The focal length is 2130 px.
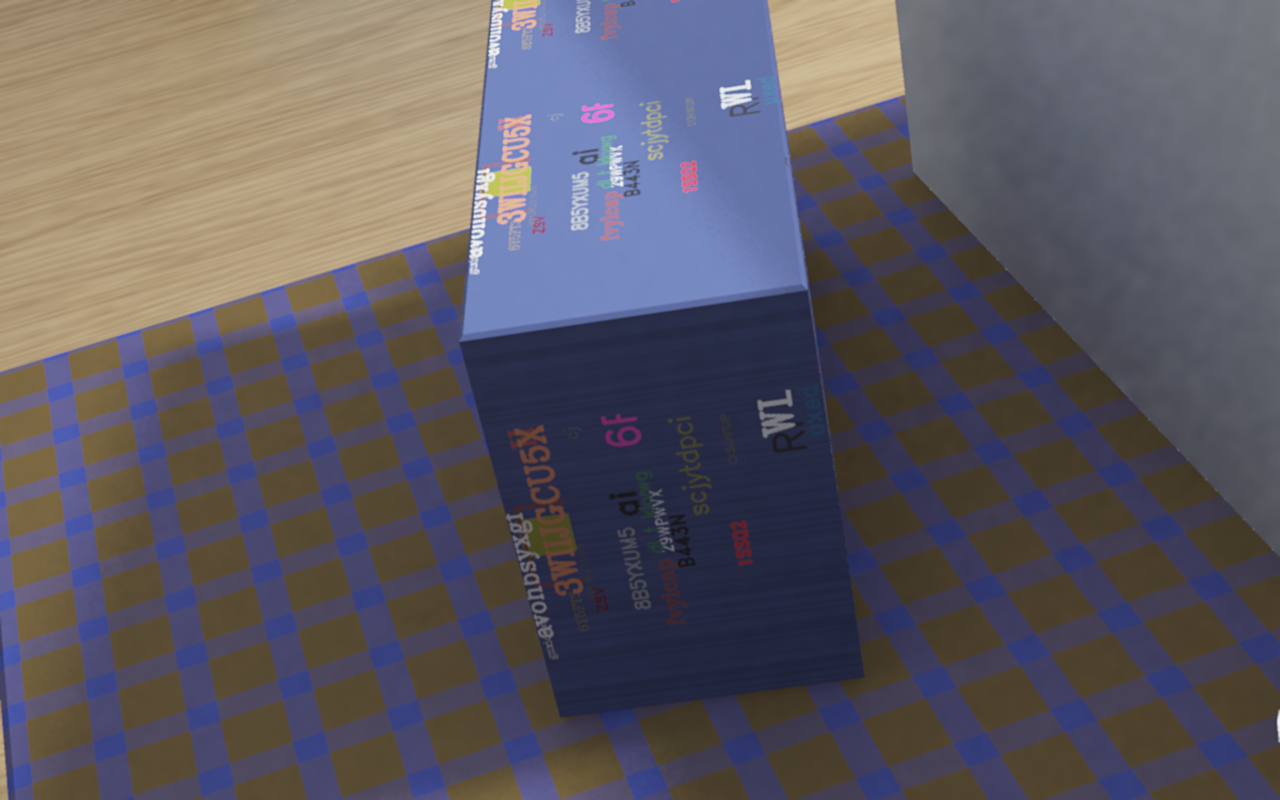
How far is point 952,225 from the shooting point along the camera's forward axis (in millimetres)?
519

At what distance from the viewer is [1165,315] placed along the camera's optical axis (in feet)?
1.385

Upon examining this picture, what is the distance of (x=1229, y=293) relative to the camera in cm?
39.2

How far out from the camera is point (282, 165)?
1933 mm

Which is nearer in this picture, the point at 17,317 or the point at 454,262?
the point at 454,262

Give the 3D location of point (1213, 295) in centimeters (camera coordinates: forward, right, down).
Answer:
(39.8, 10.7, -2.0)

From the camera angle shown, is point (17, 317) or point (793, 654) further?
point (17, 317)

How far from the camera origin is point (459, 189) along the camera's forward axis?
1844mm

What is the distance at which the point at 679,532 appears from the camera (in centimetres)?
37.8

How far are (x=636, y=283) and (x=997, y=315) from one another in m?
0.154

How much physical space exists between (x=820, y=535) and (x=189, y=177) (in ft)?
5.391

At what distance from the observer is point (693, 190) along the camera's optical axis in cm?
37.7

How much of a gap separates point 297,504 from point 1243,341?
0.207m

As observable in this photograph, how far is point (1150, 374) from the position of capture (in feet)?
1.440

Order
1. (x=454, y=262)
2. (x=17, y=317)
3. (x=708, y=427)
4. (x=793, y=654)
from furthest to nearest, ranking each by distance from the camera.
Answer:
1. (x=17, y=317)
2. (x=454, y=262)
3. (x=793, y=654)
4. (x=708, y=427)

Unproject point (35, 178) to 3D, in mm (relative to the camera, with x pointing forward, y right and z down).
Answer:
(1994, -567, -208)

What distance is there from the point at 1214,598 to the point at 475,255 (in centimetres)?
15.4

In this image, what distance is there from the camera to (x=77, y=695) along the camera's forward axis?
1.426 ft

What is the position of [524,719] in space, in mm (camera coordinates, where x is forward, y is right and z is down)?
(407, -22, 61)

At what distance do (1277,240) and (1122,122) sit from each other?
0.179ft

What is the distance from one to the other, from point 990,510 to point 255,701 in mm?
153

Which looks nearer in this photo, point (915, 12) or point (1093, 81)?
point (1093, 81)

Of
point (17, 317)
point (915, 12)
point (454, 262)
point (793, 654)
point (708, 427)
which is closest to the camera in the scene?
point (708, 427)
